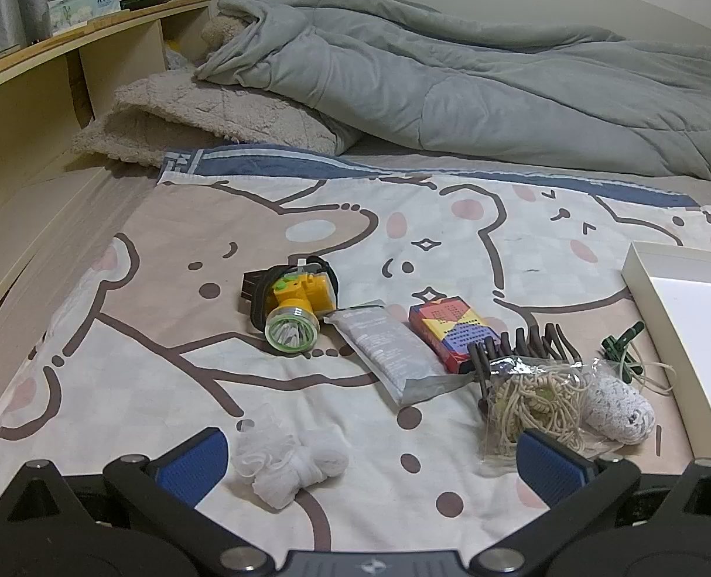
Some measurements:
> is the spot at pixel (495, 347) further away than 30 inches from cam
No
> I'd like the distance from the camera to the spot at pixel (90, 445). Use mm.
The camera is 304 millimetres from the spot at pixel (90, 445).
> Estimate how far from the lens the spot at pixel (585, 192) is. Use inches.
The camera is 25.4 inches from the spot at pixel (585, 192).
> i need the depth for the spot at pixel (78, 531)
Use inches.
I'd estimate 2.2 inches.
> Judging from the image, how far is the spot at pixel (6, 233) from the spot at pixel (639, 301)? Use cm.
Just about 95.5 centimetres.
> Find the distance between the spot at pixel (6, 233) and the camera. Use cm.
Roughly 57.3 centimetres from the viewpoint.
